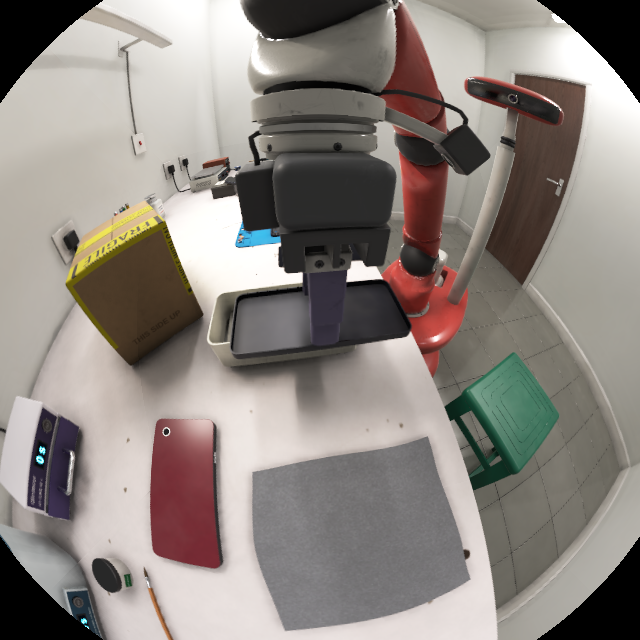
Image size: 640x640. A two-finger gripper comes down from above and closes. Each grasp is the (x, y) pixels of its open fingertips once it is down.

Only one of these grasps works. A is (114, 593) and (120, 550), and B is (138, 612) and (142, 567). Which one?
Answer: A

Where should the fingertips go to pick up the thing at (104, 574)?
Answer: [[106, 548], [130, 598]]

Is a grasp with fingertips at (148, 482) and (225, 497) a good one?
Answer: Yes

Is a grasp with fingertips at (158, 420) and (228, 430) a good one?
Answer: No

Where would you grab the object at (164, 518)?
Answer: [[148, 484], [226, 494]]

